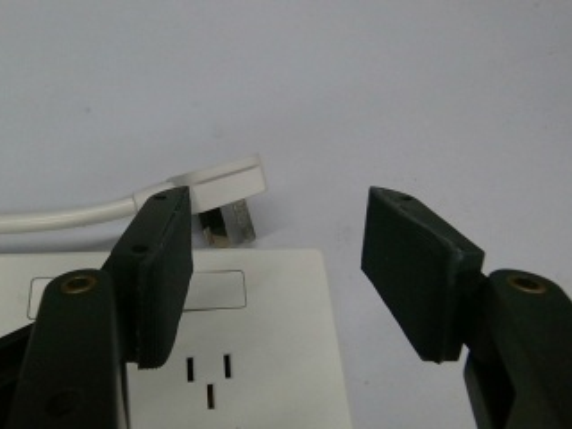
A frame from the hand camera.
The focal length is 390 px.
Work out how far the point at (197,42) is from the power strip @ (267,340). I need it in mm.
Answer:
166 mm
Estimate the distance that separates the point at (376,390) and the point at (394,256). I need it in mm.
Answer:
96 mm
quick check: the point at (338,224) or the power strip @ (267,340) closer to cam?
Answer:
The power strip @ (267,340)
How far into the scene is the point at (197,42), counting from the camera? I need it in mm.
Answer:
213 mm
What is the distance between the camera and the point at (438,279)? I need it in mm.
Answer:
81 mm
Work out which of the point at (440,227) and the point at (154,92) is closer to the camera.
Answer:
The point at (440,227)
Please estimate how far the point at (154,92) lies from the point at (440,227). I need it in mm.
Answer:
161 mm
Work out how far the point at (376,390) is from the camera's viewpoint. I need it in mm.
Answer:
166 mm
